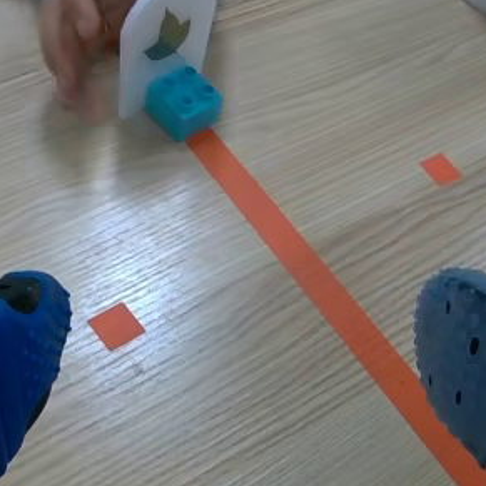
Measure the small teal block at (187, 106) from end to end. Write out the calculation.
Physical size ≈ 3.8 cm
Endpoints: (159, 78), (207, 126)
Size in pixels = √((207 − 159)² + (126 − 78)²) = 68 px
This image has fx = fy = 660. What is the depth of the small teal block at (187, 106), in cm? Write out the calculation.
Depth = focal length × physical size ÷ size in pixels = 660 × 3.8 ÷ 68 = 36.9 cm
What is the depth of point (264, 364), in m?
0.309
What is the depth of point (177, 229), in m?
0.343
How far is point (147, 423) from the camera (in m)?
0.290
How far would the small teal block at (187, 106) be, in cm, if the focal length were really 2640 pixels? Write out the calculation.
Depth = focal length × physical size ÷ size in pixels = 2640 × 3.8 ÷ 68 = 147.5 cm
